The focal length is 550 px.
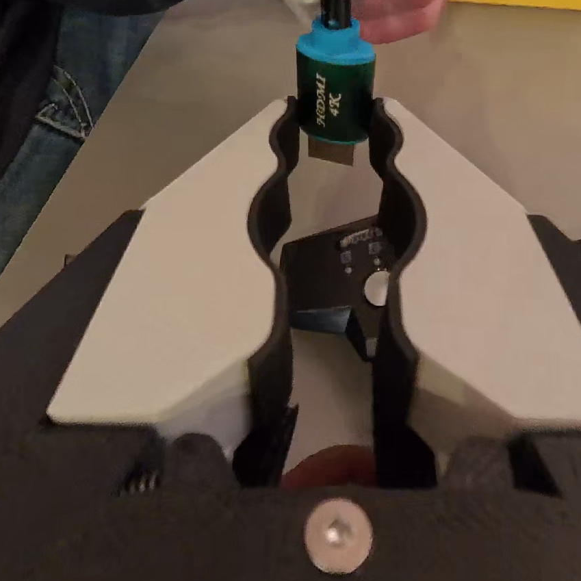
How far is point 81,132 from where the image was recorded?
356 mm

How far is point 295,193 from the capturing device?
0.297 metres

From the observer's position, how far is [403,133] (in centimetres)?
11.0

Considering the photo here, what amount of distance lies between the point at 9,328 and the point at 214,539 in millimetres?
42

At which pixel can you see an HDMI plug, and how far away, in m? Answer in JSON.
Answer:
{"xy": [332, 94], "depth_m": 0.129}

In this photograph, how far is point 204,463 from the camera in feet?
0.213

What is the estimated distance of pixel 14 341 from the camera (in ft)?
0.256

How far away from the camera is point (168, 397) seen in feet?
0.233

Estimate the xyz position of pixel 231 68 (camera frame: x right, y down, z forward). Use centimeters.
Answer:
(-4.0, -15.1, 35.4)

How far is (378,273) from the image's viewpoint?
0.747 feet

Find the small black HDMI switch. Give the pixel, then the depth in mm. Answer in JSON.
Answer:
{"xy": [337, 282], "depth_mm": 236}

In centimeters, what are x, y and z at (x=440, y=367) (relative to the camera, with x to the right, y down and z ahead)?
(1.9, 0.9, 7.2)

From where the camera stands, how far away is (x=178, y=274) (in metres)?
0.084
